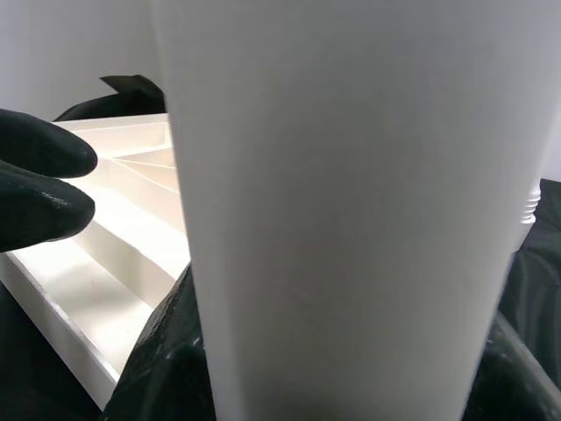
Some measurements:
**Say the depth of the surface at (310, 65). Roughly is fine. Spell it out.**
Four centimetres.

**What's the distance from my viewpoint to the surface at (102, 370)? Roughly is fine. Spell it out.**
Fourteen centimetres.

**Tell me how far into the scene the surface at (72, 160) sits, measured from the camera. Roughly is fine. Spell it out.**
Sixteen centimetres.

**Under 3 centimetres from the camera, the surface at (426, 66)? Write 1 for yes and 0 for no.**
0

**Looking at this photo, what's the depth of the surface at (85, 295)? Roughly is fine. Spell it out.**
Twenty-one centimetres.

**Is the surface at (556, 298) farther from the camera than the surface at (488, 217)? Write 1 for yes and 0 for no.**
1

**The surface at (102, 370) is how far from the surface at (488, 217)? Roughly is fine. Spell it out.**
Fifteen centimetres.

